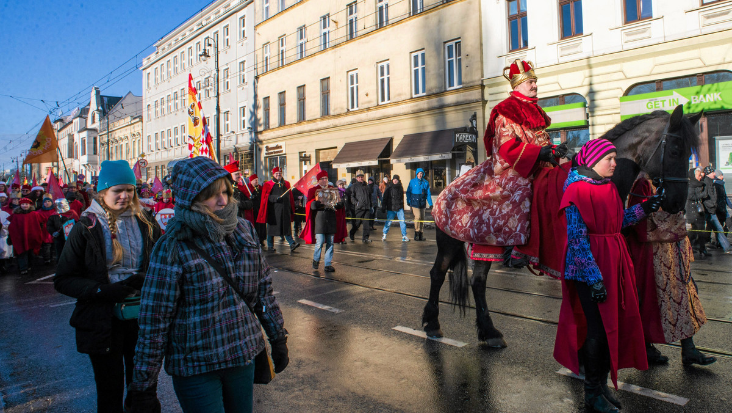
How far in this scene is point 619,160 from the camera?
407 cm

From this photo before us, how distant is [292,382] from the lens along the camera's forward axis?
4035mm

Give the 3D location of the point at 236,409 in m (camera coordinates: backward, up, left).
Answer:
(-2.34, -0.98, 0.63)

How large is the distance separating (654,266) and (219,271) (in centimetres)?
353

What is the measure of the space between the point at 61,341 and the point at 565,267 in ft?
17.4

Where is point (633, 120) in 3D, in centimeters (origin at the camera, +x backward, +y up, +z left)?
(-424, 76, -236)

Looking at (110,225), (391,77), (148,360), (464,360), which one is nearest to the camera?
(148,360)

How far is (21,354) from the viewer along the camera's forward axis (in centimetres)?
503

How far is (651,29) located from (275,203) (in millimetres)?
13128

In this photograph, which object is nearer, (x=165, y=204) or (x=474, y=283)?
(x=474, y=283)

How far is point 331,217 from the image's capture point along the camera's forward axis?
9461 millimetres

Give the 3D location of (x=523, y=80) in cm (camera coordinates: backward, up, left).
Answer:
(-478, 125, -157)

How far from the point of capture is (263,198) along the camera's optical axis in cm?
1279

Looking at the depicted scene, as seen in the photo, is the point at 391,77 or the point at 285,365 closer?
the point at 285,365

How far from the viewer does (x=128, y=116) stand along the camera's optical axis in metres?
61.6

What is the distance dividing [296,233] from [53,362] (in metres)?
10.6

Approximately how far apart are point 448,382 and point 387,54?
22.4 metres

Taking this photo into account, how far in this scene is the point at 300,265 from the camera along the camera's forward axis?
998 cm

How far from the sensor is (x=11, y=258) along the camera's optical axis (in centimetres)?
1166

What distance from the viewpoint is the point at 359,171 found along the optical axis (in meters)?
16.0

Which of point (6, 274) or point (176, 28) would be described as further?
point (176, 28)

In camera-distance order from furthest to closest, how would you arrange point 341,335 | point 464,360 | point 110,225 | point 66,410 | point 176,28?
point 176,28
point 341,335
point 464,360
point 66,410
point 110,225

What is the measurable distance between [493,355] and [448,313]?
1510mm
